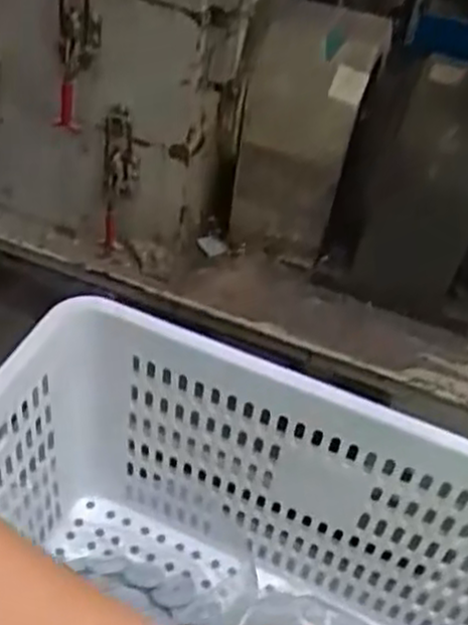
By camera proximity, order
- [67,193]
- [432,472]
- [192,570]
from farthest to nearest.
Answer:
[67,193], [192,570], [432,472]

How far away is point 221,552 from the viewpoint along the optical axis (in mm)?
873

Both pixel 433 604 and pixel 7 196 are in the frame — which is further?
pixel 7 196

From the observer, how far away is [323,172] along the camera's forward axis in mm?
997

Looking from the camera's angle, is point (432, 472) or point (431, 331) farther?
point (431, 331)

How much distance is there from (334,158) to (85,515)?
51.9 centimetres

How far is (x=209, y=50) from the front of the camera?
0.849 meters

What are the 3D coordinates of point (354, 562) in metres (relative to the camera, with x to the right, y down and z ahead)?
(0.124, 0.257, 0.811)

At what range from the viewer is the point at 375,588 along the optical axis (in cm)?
83.0

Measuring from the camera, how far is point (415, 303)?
1018 millimetres

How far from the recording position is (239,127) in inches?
38.22

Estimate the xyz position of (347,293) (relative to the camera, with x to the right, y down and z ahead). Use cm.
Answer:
(14.7, -2.4, 104.3)

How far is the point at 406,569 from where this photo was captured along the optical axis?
2.581 feet

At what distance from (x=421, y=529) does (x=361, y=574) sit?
119mm

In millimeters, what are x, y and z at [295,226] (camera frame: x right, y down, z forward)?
(78, -110, 1040)

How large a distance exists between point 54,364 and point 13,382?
8.2cm

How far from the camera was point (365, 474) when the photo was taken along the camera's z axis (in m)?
0.719

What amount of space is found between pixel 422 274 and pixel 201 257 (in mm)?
289

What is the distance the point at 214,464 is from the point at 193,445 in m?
0.030

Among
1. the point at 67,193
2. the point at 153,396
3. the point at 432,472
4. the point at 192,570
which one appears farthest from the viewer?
the point at 67,193

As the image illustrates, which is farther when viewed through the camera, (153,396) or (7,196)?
(7,196)

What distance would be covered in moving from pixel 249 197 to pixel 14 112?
33.8 centimetres

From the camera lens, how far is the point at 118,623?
0.367 m
